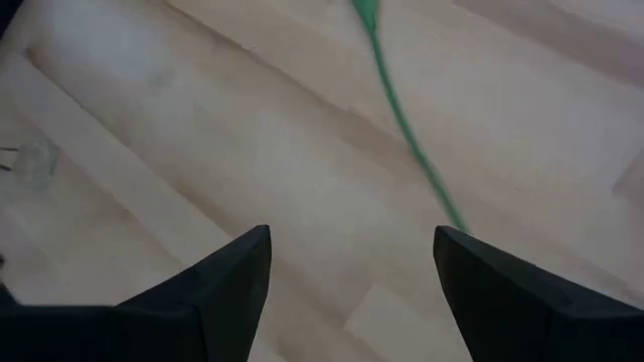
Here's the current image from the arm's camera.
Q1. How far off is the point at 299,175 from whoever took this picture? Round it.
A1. 0.27 metres

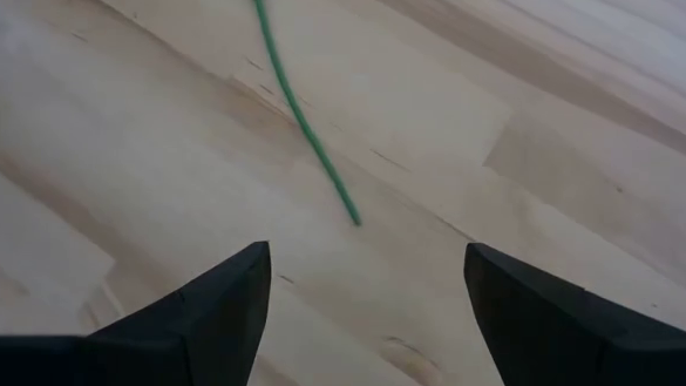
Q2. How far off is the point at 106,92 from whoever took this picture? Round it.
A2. 0.27 metres

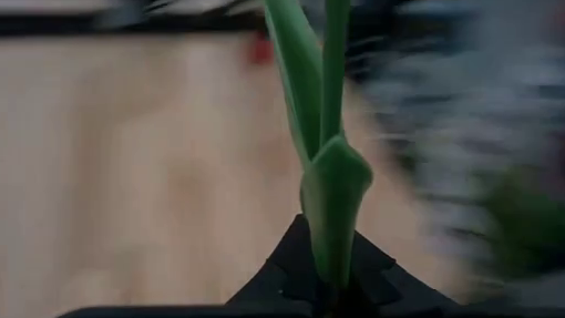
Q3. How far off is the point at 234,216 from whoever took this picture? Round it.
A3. 0.48 metres

